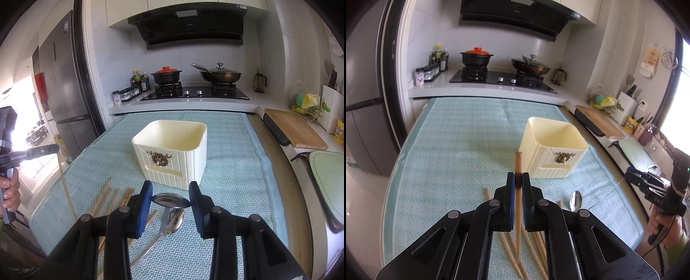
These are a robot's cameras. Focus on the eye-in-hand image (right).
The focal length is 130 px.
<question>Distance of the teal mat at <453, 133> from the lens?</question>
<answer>43.4 cm</answer>
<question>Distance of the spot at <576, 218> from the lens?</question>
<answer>6.2 cm</answer>
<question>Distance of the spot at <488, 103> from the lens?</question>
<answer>65.8 cm</answer>
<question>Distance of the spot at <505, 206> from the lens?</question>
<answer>7.6 cm</answer>
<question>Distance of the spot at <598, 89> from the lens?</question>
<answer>87.8 cm</answer>
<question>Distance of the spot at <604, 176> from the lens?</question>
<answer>43.2 cm</answer>
